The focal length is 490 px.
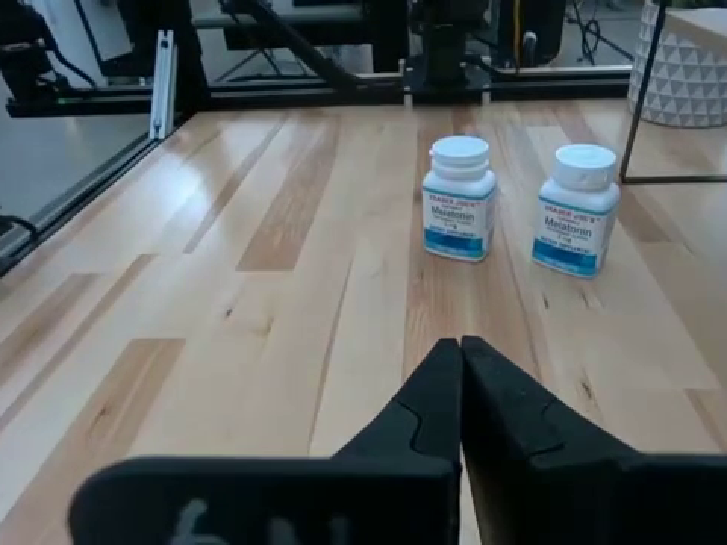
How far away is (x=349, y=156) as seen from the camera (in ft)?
1.81

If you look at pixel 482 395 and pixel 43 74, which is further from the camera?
pixel 43 74

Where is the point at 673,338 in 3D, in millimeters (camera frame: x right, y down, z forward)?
(190, 40, 281)

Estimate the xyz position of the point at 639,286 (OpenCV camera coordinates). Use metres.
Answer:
(0.192, 0.010, 0.323)

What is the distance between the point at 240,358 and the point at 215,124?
467mm

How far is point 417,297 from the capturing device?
338 mm

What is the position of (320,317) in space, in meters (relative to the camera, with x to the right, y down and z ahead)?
(-0.027, 0.030, 0.332)

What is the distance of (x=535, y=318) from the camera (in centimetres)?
30.9

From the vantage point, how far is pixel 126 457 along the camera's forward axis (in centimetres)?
26.0

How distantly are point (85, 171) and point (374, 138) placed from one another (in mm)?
320

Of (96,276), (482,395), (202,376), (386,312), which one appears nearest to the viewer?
(482,395)

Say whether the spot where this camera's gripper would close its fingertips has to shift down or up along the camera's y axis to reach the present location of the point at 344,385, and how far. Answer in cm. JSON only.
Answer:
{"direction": "down", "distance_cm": 4.4}

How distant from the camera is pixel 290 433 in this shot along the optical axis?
0.26 metres

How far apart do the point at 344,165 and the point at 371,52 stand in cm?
82.4

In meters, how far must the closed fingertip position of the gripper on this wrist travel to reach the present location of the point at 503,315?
0.22

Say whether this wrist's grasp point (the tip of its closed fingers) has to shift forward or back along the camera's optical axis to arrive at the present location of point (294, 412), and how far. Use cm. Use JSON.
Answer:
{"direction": "forward", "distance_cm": 16.1}

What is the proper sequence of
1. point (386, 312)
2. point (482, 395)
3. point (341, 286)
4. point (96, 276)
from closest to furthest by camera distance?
point (482, 395) → point (386, 312) → point (341, 286) → point (96, 276)

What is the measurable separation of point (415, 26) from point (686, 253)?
483 millimetres

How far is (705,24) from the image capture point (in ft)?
1.04

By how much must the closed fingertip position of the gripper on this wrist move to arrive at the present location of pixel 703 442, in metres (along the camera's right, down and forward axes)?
(0.144, 0.064, 0.116)

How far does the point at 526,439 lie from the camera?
0.06 meters

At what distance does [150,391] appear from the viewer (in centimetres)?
29.3

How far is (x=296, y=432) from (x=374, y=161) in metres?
0.35

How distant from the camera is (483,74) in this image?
68.6 cm

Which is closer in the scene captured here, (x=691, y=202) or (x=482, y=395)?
(x=482, y=395)

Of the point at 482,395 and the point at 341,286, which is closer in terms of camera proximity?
the point at 482,395

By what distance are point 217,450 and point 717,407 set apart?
0.26m
